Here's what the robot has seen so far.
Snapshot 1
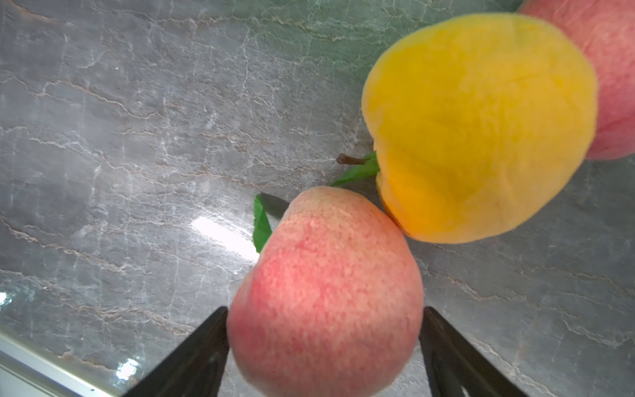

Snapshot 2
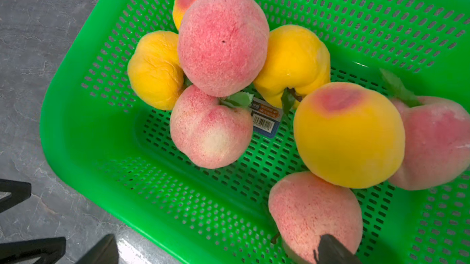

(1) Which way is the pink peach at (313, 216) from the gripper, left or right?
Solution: right
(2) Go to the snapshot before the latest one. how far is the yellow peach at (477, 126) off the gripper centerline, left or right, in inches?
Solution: right 1.7
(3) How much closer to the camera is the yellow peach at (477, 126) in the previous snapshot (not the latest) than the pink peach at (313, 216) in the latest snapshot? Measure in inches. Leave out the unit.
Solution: 4.3
